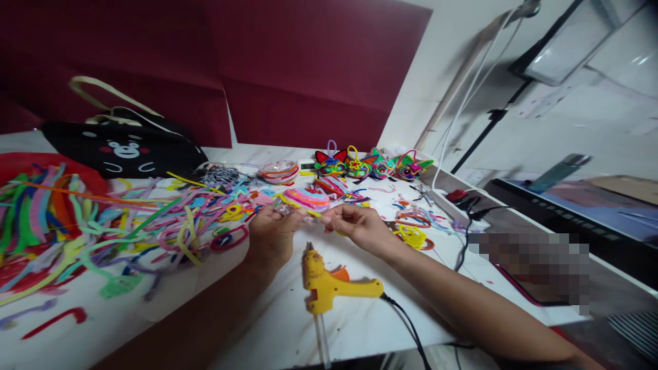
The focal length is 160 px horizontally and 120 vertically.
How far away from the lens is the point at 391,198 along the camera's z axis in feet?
1.606

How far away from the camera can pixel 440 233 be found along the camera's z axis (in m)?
0.378

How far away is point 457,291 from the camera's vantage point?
18.2 cm

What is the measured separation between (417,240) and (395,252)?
15.9cm

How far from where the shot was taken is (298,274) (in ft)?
0.857

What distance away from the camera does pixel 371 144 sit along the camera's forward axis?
64.6 centimetres

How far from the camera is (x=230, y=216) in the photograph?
32.4 cm

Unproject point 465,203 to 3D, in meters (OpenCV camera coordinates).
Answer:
(0.352, 0.059, 0.431)

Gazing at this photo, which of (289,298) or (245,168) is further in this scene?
(245,168)

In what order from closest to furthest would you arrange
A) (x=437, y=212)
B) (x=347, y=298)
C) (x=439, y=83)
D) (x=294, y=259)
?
(x=347, y=298), (x=294, y=259), (x=437, y=212), (x=439, y=83)

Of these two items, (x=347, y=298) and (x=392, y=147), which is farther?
(x=392, y=147)

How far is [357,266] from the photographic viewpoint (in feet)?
0.925

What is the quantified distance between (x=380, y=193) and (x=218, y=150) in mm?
576

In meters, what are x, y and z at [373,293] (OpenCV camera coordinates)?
(0.056, 0.203, 0.232)

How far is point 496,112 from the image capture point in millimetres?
519

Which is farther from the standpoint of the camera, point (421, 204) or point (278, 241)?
point (421, 204)

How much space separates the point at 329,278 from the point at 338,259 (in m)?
0.056

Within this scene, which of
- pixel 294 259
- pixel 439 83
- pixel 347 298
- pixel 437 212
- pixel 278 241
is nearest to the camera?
pixel 278 241

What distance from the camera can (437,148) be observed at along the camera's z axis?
2.068 ft

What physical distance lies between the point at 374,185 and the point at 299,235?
0.333m

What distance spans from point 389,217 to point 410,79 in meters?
0.557

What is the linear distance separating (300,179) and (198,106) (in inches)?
15.00

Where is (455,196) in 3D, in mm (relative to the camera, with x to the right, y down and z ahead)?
(337, 33, 447)
